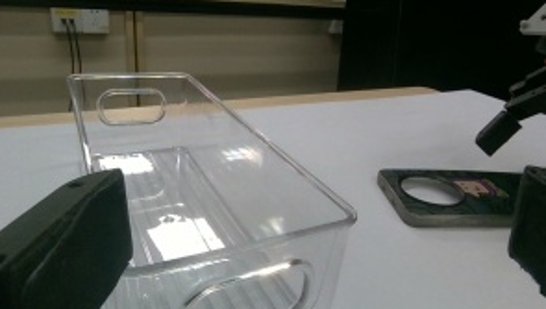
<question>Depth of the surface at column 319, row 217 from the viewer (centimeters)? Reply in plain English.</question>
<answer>In this image, the depth of the surface at column 319, row 217 is roughly 19.6 centimeters.</answer>
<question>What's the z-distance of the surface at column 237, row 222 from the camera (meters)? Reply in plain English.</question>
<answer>The z-distance from the camera to the surface at column 237, row 222 is 0.285 meters.</answer>
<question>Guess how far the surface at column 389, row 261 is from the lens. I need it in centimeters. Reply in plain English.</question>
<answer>The z-distance from the camera to the surface at column 389, row 261 is 26.2 centimeters.</answer>
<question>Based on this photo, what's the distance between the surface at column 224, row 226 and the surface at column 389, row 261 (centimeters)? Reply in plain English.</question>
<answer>The distance separating the surface at column 224, row 226 and the surface at column 389, row 261 is roughly 11.4 centimeters.</answer>
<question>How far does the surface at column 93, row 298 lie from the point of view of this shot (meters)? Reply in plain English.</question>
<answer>The distance between the lens and the surface at column 93, row 298 is 0.075 meters.</answer>
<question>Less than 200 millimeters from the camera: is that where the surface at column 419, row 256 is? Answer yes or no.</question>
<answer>No</answer>
